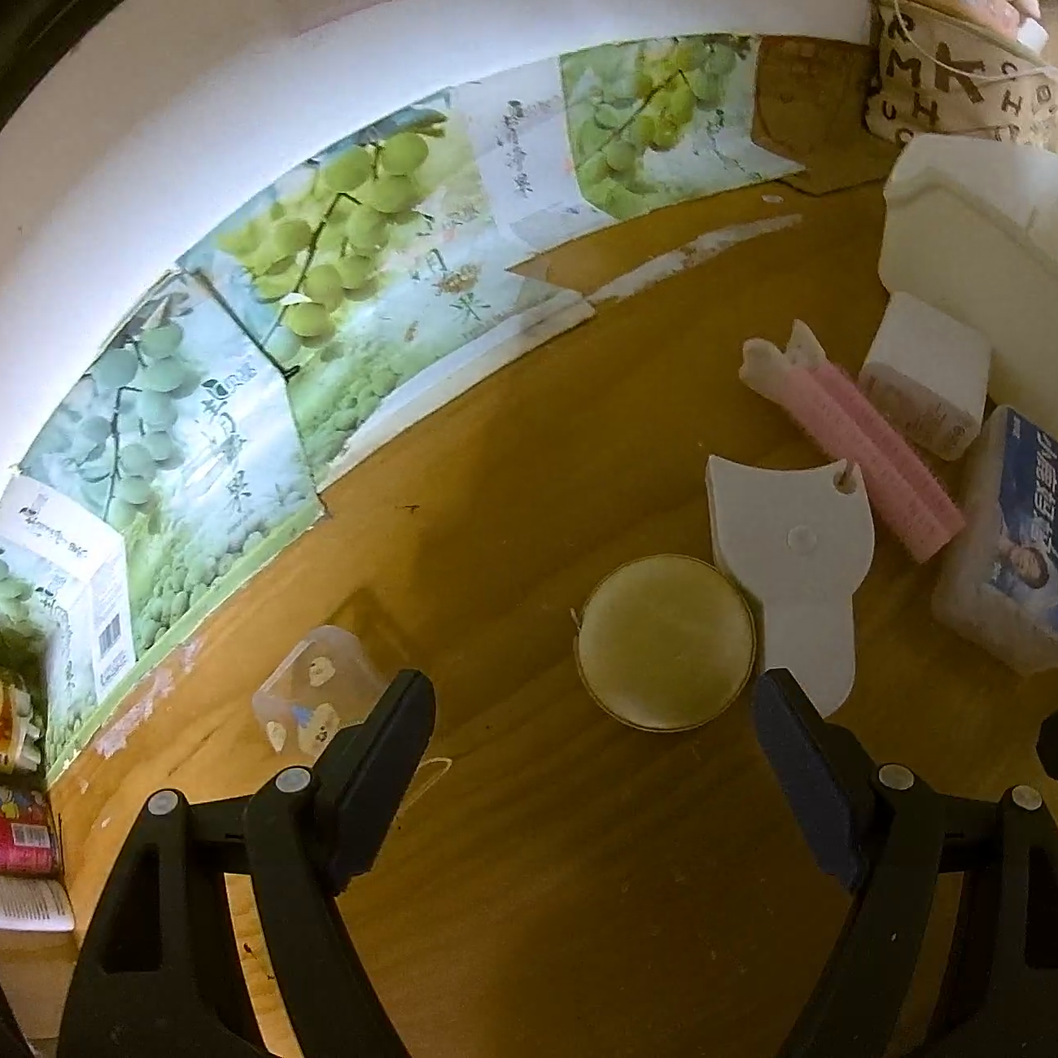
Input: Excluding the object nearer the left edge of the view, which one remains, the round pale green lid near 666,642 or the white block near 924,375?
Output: the white block
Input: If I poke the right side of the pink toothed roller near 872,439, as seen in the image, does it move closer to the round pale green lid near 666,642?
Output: yes
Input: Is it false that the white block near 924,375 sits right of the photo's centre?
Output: no
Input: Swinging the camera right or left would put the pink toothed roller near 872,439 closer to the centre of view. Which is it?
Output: right
